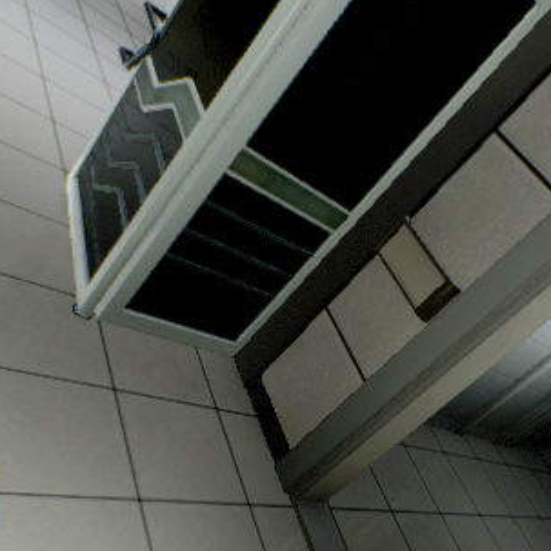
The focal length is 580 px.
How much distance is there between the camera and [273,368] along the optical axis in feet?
9.26

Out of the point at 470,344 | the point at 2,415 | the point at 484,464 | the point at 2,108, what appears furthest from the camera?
the point at 484,464

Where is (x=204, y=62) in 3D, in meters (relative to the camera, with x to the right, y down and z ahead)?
(-0.25, -0.76, 2.43)

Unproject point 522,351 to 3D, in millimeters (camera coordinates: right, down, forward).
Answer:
(1671, 523, 3756)

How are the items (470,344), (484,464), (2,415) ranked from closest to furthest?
1. (2,415)
2. (470,344)
3. (484,464)

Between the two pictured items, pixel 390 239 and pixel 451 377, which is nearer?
pixel 451 377

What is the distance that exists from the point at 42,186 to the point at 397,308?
1.86 m

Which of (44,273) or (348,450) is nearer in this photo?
(348,450)

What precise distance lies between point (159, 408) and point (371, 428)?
0.88m

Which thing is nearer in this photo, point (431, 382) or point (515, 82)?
point (431, 382)

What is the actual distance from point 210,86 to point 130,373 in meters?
1.14

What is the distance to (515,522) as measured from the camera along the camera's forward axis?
376 cm

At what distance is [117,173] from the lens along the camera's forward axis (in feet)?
9.10

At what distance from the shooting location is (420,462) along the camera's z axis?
11.5ft

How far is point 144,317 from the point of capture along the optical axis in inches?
105

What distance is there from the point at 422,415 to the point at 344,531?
721mm

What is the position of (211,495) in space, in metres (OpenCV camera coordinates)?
(-0.25, 0.87, 2.19)

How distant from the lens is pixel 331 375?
253 cm

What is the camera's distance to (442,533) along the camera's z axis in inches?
120

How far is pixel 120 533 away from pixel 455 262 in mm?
1551

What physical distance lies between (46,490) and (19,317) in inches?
29.8

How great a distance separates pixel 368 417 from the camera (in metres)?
2.26

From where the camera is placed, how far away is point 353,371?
2442 mm
